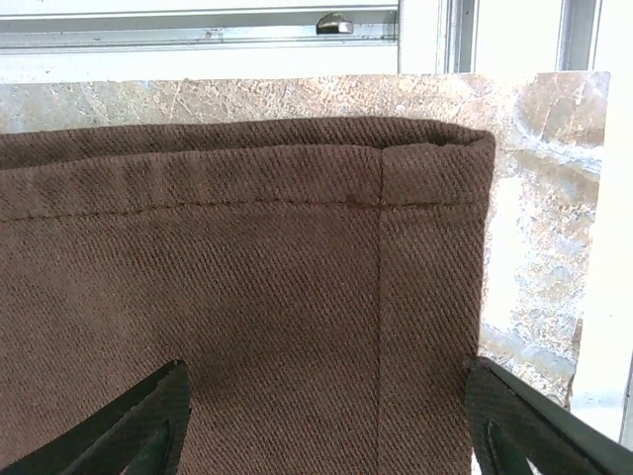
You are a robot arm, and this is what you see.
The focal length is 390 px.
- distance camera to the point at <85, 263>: 3.8 inches
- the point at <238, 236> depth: 3.6 inches
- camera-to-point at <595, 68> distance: 3.7 inches
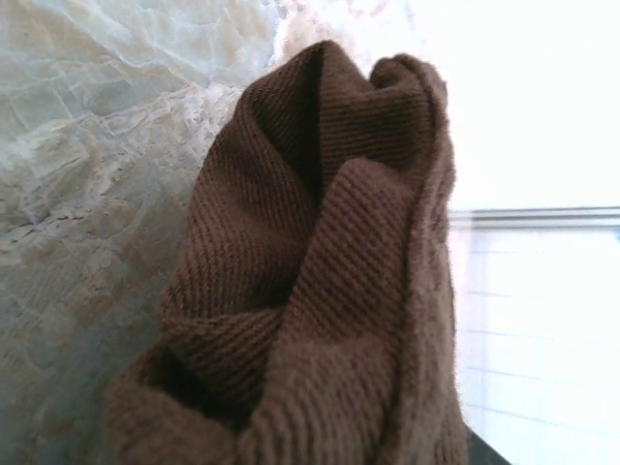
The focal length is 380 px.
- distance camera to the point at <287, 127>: 3.0 inches
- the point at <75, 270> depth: 2.8 inches
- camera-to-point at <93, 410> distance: 2.9 inches
